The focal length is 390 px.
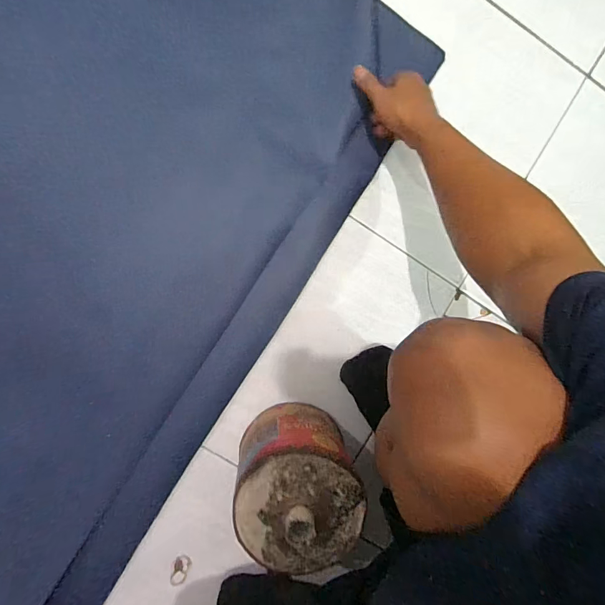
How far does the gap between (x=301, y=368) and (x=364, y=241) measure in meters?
0.21

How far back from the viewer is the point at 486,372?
0.21 m

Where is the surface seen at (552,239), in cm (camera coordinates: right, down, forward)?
(19.8, -5.0, 31.0)

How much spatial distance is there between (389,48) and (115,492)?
0.74 meters

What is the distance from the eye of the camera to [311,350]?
1.875 feet

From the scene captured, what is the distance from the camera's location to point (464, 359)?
8.59 inches

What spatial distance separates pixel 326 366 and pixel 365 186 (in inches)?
10.83

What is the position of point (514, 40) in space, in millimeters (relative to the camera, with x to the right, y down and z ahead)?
(323, -398, 595)

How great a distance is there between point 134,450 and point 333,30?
0.66 meters

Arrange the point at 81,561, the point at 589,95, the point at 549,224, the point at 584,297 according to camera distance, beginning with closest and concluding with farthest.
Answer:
the point at 584,297 → the point at 549,224 → the point at 81,561 → the point at 589,95

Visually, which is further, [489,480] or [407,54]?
[407,54]

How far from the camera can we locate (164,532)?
0.56 meters

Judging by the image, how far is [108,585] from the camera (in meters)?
0.56

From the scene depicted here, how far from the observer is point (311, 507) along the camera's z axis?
42.7 centimetres

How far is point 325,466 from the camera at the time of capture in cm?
43.3

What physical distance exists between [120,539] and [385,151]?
2.245 feet

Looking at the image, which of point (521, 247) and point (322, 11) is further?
point (322, 11)

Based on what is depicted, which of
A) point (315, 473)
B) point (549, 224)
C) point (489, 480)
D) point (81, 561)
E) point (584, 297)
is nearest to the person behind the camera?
point (489, 480)

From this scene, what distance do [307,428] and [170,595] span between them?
0.34 m

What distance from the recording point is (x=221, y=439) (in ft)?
1.85

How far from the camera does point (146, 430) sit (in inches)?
21.70

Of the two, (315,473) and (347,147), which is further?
(347,147)

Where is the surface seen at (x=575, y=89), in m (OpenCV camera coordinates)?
(0.430, -0.336, 0.616)
